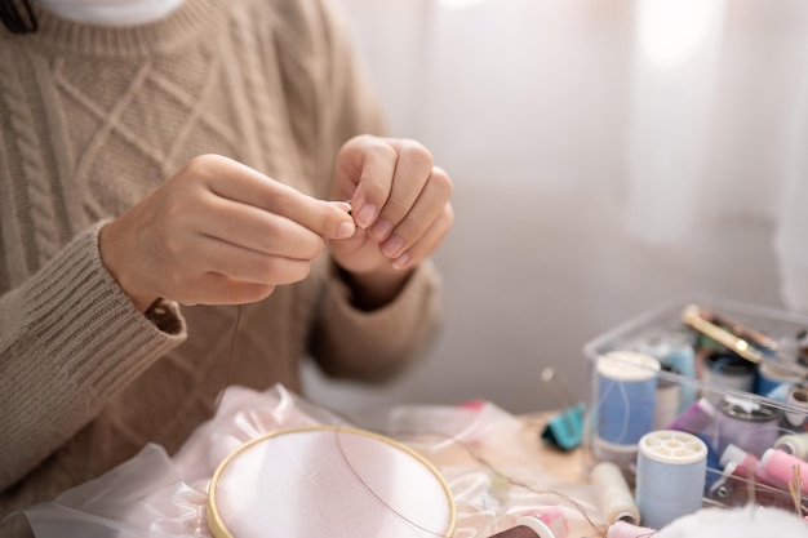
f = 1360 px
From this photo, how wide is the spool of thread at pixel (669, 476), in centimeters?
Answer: I'd put it at 4.0 centimeters.
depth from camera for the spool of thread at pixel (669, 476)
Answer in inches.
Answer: I'd say 31.1 inches.
